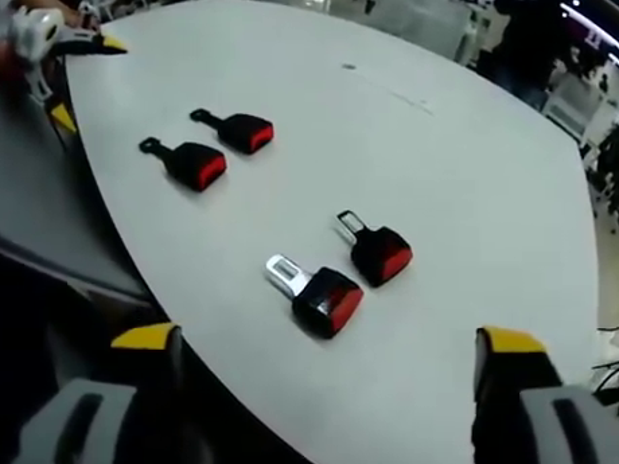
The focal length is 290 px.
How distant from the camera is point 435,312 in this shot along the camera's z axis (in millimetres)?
259

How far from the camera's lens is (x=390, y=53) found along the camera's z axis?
76.6 centimetres

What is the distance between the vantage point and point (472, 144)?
0.47 meters

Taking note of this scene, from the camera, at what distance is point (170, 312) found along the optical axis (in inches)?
9.01

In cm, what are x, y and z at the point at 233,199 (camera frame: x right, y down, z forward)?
(-8.7, -3.6, 31.6)

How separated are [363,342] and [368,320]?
21 millimetres

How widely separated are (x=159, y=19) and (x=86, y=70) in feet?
2.17

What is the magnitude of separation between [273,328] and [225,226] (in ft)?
0.40

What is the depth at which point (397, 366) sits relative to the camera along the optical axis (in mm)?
224

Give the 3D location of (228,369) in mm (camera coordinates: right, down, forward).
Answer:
(-66, 114, 208)

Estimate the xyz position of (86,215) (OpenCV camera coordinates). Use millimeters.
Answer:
(-283, -13, 280)

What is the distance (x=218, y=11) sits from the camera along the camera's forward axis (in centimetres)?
101.1

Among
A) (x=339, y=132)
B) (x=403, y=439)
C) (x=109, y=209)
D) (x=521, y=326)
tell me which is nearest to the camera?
(x=403, y=439)

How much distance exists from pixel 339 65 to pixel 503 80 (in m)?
1.90

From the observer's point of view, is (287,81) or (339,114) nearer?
(339,114)

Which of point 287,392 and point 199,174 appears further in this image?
point 199,174

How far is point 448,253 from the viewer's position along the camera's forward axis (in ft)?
1.00

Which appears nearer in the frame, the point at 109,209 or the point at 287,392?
the point at 287,392

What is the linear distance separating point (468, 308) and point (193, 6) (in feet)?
6.05

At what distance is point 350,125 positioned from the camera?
440 mm

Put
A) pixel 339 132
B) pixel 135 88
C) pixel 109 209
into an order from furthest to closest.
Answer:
pixel 135 88
pixel 339 132
pixel 109 209

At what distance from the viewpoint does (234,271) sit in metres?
0.26

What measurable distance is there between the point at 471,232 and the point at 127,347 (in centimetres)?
37.3
